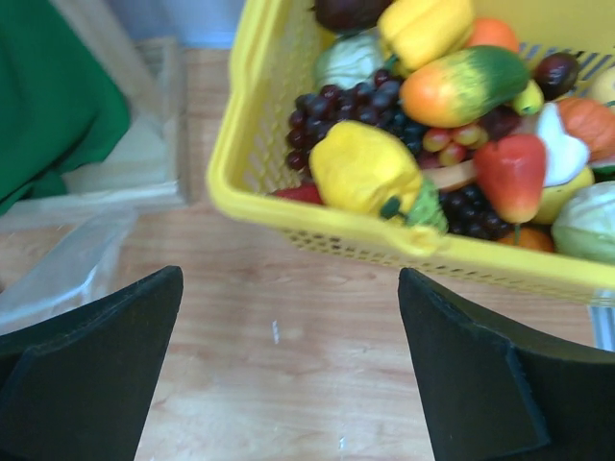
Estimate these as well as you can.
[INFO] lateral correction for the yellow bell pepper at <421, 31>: Right
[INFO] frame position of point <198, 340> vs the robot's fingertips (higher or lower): Lower
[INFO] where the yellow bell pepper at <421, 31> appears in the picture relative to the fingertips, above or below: Above
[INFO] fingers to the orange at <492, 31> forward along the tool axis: 29.6 centimetres
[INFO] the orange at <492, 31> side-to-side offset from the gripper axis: 18.8 centimetres to the right
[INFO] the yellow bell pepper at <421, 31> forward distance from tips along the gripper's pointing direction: 26.8 centimetres
